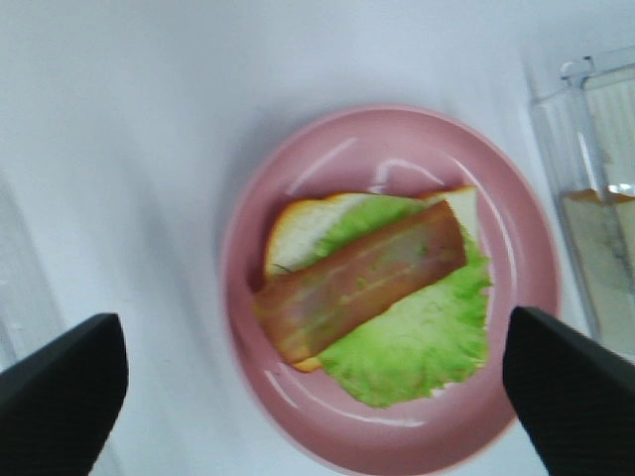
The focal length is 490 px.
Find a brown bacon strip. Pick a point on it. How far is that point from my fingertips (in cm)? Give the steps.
Where the fingertips would meet: pixel (315, 344), depth ≈ 12.1 cm
Brown bacon strip: pixel (359, 278), depth ≈ 25.9 cm
Forward = object depth − fingertip depth = 25.9 − 12.1 = 13.8 cm
Right of the fingertips ≈ 2.3 cm
Down from the fingertips ≈ 0.1 cm
Straight-line distance = √(forward² + right² + down²) = √(13.8² + 2.3² + 0.1²) = 14.0 cm
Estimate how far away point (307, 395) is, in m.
0.28
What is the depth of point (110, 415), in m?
0.11
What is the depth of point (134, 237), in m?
0.27
